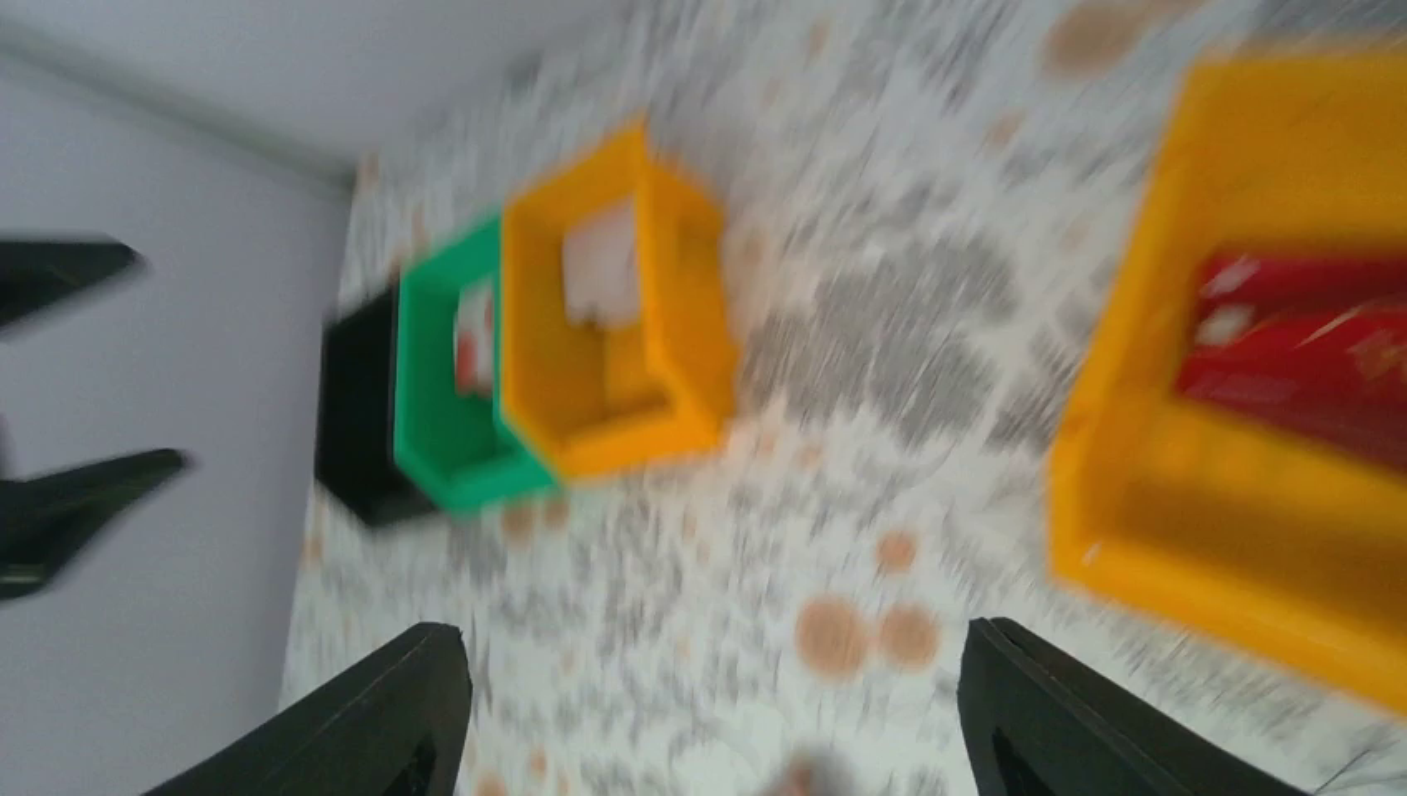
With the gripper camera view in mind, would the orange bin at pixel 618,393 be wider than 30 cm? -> no
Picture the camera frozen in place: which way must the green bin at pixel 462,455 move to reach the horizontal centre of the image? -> right
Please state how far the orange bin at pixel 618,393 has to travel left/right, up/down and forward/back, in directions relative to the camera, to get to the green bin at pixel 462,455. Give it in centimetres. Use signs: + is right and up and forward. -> -12, -4, 5
